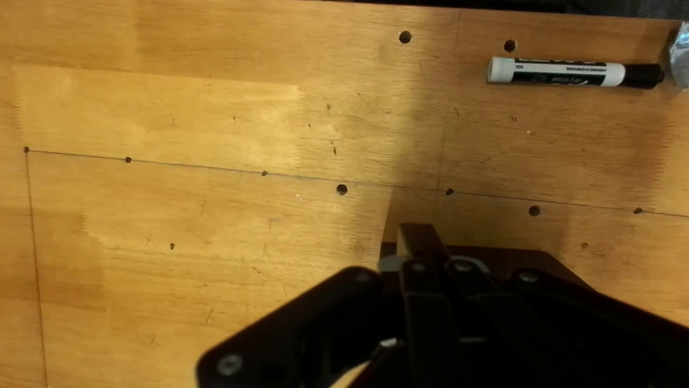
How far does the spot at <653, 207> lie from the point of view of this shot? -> approximately 31.1 centimeters
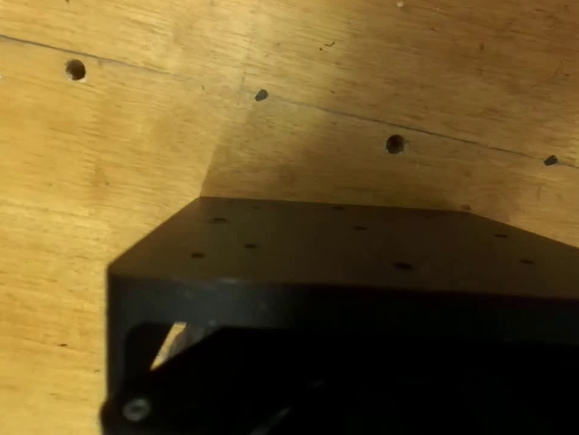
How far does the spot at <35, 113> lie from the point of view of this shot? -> approximately 21.1 centimeters
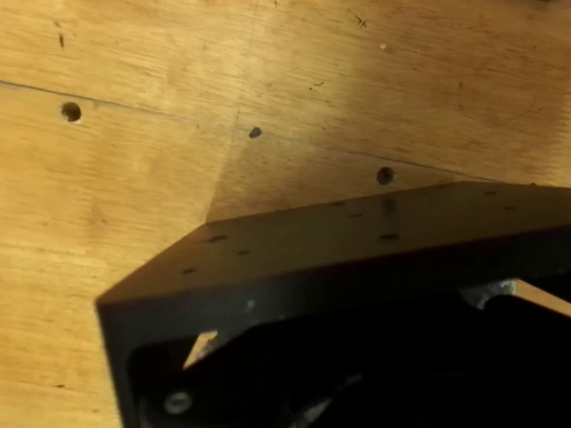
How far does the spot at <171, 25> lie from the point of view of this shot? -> approximately 21.5 centimeters
